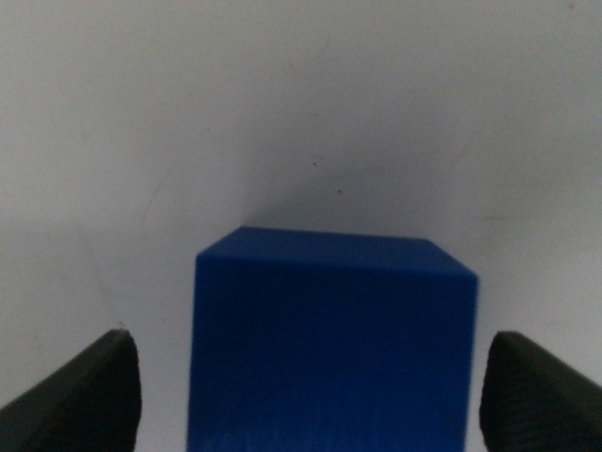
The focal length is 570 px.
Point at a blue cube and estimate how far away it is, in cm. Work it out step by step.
Position in the image: (332, 328)
Edge pixels: (193, 338), (470, 352)
Size in pixels = sqrt((470 - 193)^2 + (352 - 338)^2) = 277 px
Actual size ≈ 5.2 cm
Distance from the camera = focal length * actual size / size in pixels = 570 * 5.2 / 277 = 10.7 cm
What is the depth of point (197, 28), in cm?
15.2
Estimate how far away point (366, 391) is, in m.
0.106
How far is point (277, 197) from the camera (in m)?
0.154
